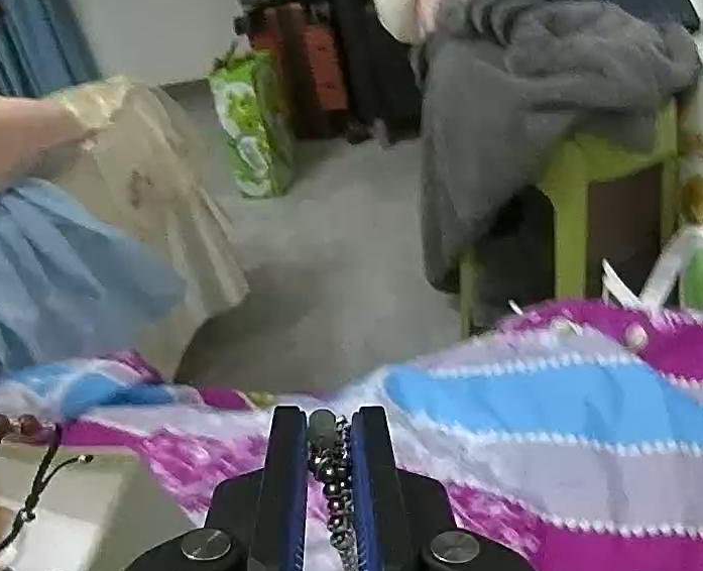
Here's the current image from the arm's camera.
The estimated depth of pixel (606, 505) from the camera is 34 centimeters.
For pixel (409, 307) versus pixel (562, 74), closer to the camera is pixel (562, 74).
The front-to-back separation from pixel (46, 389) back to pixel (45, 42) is 174 centimeters.
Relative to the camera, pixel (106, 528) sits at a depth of 26 centimeters.
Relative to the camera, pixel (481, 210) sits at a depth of 76 centimeters.
